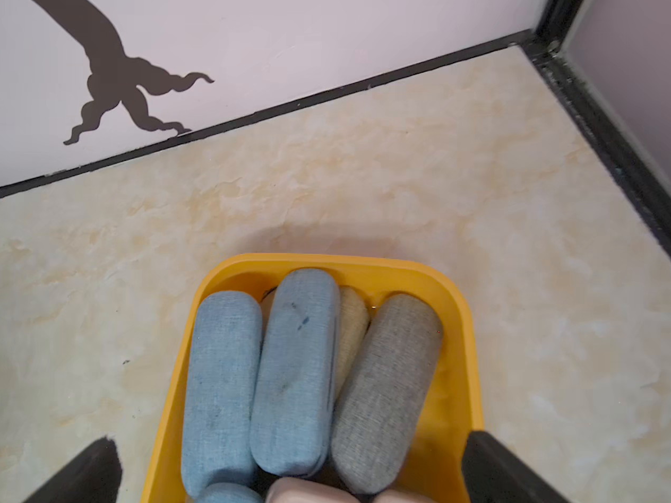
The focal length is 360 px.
How far must I push the gripper forward so the fingertips line up with the grey case seen at (388, 395)? Round it.
=> Still 15cm.
How far is the yellow tub seen at (324, 261) beyond where the jaws currently end, along the gripper axis? Round it.
=> 24cm from the fingertips.
Measure the gap from the fingertips to the tan case seen at (353, 323). Round it.
=> Close to 25cm.
Lateral shift needed to align the end effector with the grey case seen at (388, 395)? Round it.
=> From here, 7cm right.
what's the side-to-side gap from the fingers to the yellow tub seen at (324, 261)
Round it.
=> Roughly 3cm right for the yellow tub seen at (324, 261).
